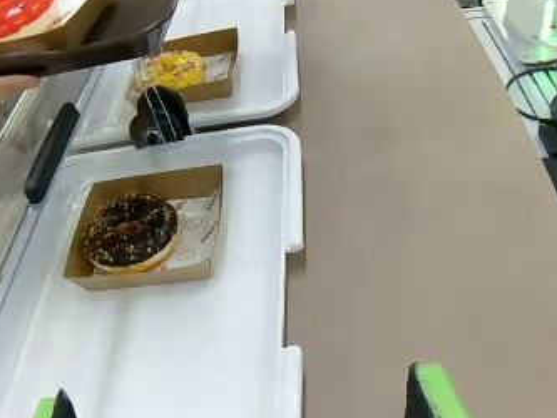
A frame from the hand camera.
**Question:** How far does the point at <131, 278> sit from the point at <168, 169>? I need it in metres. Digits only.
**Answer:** 0.133

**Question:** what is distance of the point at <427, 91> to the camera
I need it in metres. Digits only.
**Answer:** 0.680

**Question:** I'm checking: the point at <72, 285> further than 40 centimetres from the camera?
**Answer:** Yes

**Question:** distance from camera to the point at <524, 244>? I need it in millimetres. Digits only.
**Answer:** 503

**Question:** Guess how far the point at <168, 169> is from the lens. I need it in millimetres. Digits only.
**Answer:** 601

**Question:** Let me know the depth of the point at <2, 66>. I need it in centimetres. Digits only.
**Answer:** 41.9

